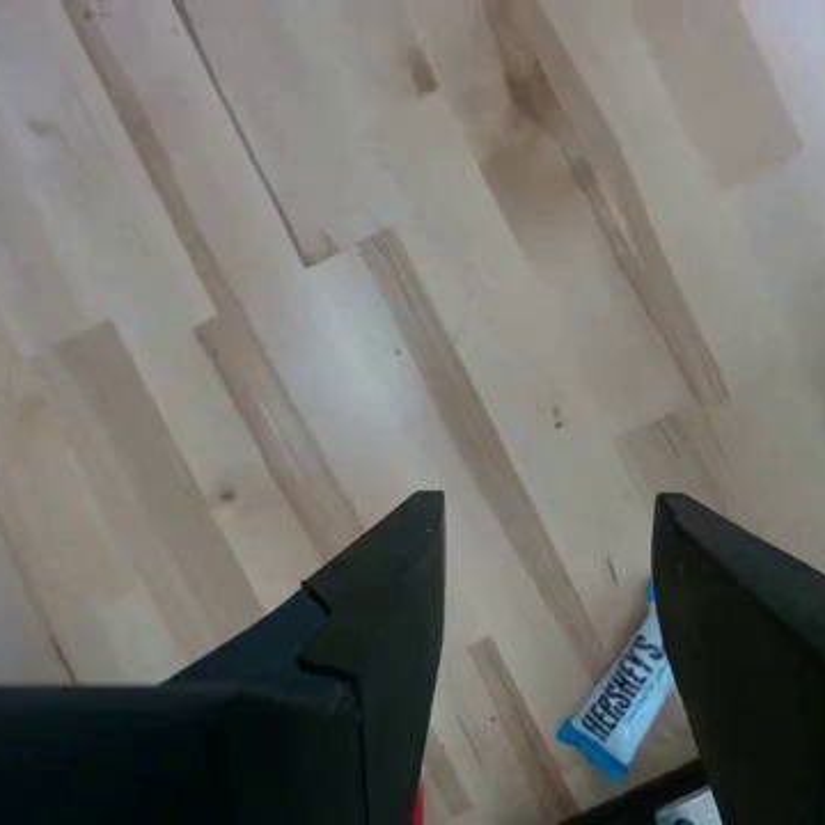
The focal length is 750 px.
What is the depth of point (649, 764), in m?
0.342
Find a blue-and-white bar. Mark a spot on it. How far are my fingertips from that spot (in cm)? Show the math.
Where the fingertips would meet: pixel (569, 533), depth: about 10.9 cm
Blue-and-white bar: pixel (619, 704), depth: about 32.6 cm
Forward = object depth - fingertip depth = 32.6 - 10.9 = 21.7 cm
Right of the fingertips: about 4.3 cm
Down from the fingertips: about 11.2 cm
Distance = sqrt(forward^2 + right^2 + down^2) = sqrt(21.7^2 + 4.3^2 + 11.2^2) = 24.8 cm
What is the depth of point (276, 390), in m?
0.330
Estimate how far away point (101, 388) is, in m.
0.329
